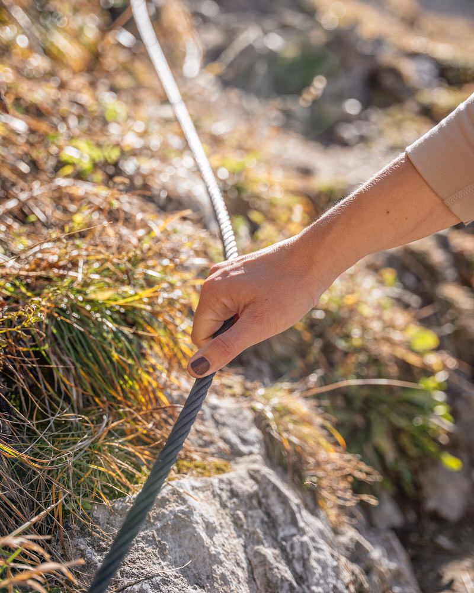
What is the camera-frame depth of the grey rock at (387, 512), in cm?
111.0
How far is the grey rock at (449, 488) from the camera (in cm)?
122.4
